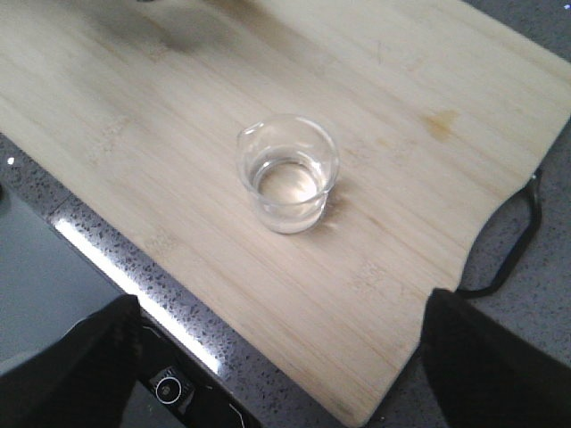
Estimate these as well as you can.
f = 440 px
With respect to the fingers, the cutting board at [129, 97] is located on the left.
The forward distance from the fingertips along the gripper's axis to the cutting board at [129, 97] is 19.5 cm.
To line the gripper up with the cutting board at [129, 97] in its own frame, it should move 10.1 cm to the left and 3.6 cm up.
